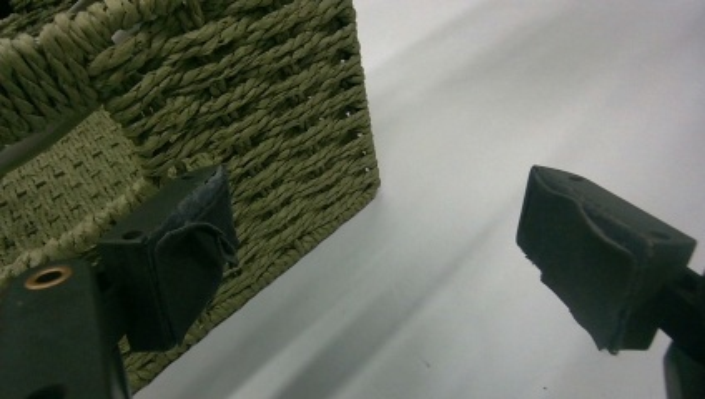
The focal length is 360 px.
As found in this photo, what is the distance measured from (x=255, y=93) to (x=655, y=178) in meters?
0.191

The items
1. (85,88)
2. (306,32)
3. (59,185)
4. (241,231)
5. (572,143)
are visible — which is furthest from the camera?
(59,185)

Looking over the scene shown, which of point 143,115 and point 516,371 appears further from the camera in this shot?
point 516,371

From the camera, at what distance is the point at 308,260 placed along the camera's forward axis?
0.567 feet

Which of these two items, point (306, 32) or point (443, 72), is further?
point (443, 72)

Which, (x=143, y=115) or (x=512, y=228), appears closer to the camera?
(x=143, y=115)

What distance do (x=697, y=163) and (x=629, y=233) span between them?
16.4 centimetres

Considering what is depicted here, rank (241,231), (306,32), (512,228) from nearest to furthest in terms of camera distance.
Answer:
(306,32), (241,231), (512,228)

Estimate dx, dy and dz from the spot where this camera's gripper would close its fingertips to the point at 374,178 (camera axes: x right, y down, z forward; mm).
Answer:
(7, -6, 77)

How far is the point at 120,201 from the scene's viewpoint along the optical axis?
9.6cm

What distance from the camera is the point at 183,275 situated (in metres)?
0.074

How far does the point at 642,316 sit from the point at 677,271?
0.034ft

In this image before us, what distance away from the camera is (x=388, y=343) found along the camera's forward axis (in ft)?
0.463

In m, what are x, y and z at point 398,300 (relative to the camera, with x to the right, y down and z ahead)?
(0.019, 0.042, 0.153)

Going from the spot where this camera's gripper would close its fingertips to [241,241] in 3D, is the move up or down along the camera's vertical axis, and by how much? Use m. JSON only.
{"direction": "down", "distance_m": 0.022}

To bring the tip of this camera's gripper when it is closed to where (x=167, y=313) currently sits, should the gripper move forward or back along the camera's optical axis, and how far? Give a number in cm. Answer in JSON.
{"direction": "back", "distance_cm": 3.8}

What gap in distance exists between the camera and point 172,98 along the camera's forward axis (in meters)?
0.104

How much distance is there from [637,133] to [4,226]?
372mm

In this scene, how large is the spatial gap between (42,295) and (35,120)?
0.046 meters

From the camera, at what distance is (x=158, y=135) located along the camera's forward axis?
103 mm

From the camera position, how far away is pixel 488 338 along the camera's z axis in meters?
0.137

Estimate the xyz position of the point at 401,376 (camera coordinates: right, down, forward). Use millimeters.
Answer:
(18, 65, 132)

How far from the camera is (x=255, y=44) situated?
0.112 meters

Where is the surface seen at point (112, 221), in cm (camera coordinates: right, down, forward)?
(-6.4, 0.6, 9.5)

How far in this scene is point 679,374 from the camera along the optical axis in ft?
0.199

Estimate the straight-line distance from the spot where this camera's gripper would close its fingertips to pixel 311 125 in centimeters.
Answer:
4.8

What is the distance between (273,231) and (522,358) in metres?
0.108
